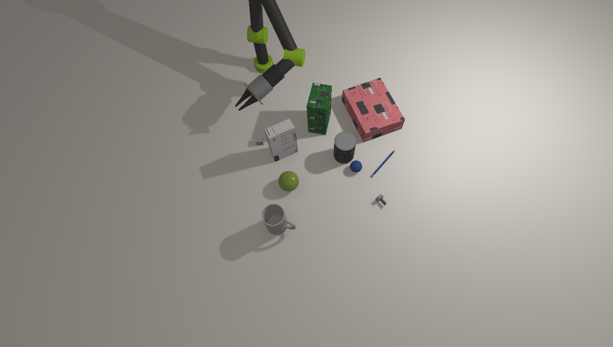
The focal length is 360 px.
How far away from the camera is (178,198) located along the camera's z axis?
4.160ft

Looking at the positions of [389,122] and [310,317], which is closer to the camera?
[310,317]

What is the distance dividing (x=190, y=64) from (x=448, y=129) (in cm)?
107.7

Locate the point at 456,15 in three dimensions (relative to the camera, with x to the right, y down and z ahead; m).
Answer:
(0.657, -0.692, 1.570)

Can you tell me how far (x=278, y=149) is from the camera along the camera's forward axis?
124.2 cm

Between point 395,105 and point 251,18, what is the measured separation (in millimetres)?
606

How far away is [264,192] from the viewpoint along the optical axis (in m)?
1.264

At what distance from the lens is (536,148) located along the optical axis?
129.3 cm

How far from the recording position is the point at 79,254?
119.9cm

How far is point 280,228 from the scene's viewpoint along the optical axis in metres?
1.150

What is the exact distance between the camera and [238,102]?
49.70 inches

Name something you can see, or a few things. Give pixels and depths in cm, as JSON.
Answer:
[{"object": "mug", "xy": [274, 217], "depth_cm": 122.0}, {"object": "box", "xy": [282, 139], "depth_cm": 119.9}, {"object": "can", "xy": [344, 147], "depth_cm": 120.2}]

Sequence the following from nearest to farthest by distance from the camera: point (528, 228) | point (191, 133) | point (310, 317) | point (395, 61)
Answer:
1. point (310, 317)
2. point (528, 228)
3. point (191, 133)
4. point (395, 61)

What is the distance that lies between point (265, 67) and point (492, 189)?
965 millimetres

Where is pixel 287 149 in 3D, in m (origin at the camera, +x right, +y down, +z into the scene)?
(-0.068, -0.086, 1.270)

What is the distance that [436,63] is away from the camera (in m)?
1.468

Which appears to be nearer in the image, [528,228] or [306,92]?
[528,228]

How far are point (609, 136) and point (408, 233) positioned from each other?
84.1 centimetres
